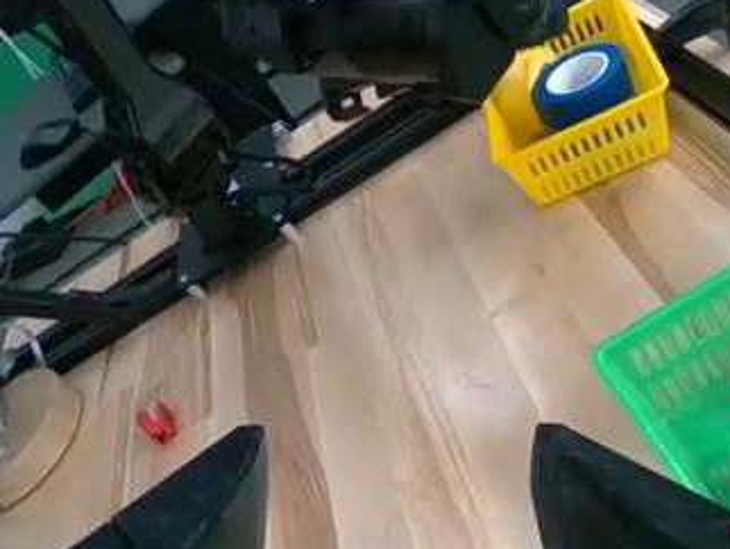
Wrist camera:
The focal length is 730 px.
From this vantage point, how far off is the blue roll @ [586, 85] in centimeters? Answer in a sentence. Measured from the camera, the blue roll @ [586, 85] is 47.3 centimetres away.
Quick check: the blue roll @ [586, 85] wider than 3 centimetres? yes
